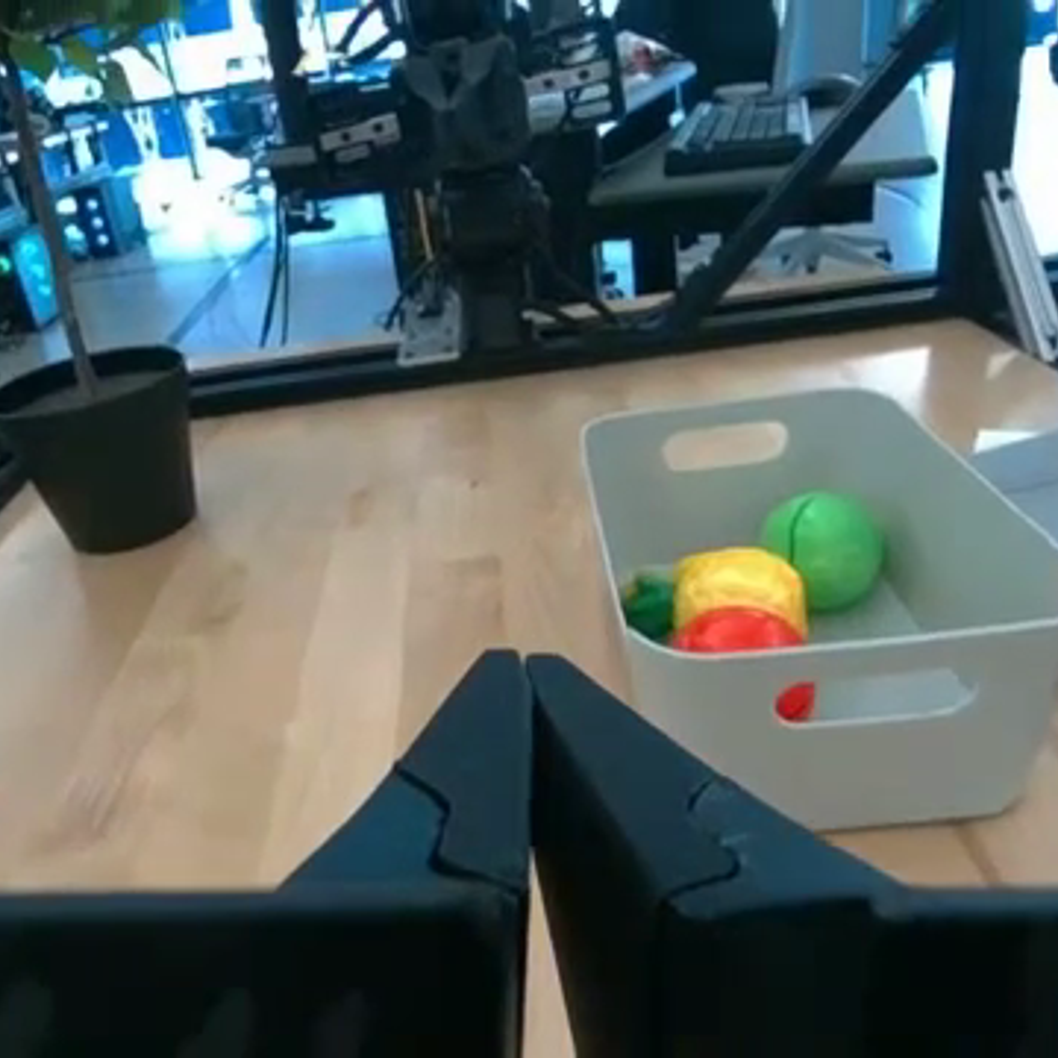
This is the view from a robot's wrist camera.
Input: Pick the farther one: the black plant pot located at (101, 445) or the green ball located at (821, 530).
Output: The black plant pot.
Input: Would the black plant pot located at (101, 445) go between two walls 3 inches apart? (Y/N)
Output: N.
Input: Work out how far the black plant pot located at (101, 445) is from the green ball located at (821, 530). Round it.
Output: 38 centimeters.
